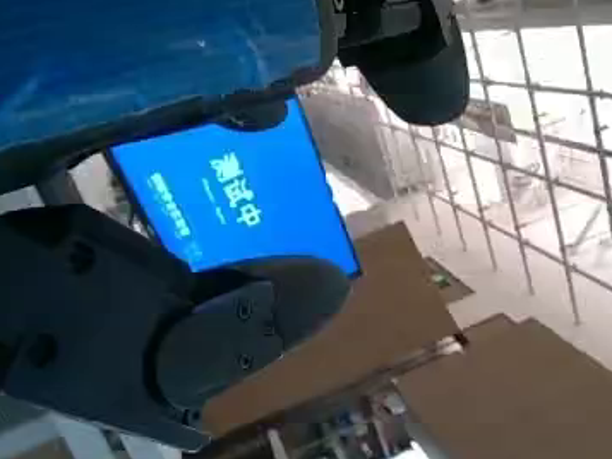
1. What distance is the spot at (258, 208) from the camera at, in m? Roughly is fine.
1.35 m.
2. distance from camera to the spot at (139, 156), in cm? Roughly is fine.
124 cm.
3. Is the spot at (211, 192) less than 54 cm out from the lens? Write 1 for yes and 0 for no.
0
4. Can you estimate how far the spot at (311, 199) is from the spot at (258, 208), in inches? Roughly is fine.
4 in.
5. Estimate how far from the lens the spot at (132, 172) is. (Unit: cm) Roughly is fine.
125 cm.
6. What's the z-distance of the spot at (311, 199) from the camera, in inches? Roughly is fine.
54 in.
